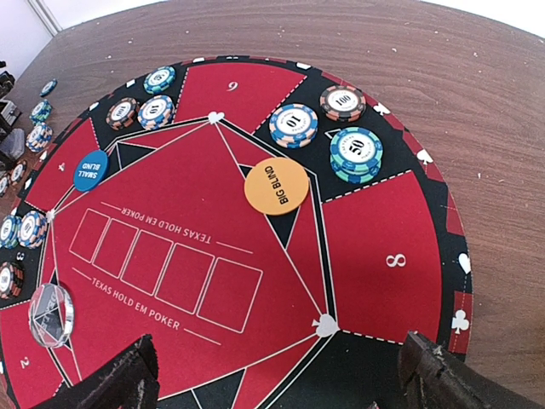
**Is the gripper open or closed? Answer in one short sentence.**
The gripper is open.

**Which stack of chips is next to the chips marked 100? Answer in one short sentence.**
The green chips marked 50 are next to the chips marked 100.

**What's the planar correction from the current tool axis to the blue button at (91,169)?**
left 7.6 inches; up 0.6 inches

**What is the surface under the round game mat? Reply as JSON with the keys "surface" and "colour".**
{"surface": "wood-grain tabletop", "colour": "brown"}

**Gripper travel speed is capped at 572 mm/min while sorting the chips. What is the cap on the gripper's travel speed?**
572 mm/min

